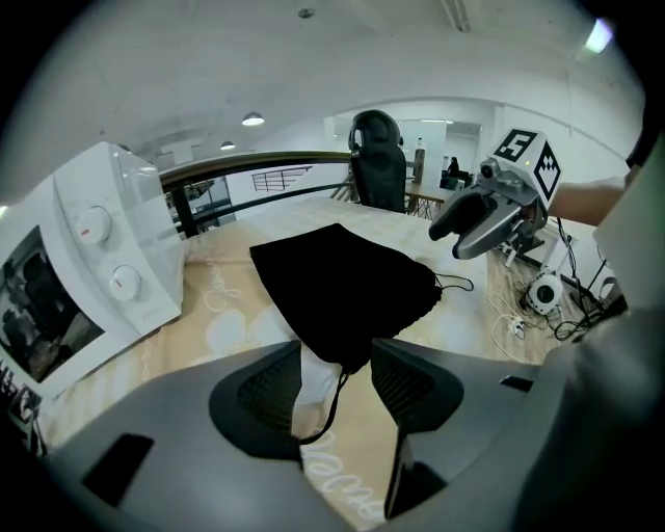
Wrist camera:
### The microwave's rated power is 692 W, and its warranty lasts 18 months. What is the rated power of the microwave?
692 W

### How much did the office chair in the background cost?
The photo can't tell me that.

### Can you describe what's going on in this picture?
A gripper is at the edge of a black drawstring bag on a patterned tablecloth, with a white microwave to the left and another gripper, carrying a marker cube, to the right.

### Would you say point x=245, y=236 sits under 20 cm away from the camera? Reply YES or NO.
NO.

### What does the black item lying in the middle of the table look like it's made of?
Some kind of fabric.

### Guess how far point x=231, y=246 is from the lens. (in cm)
36.9

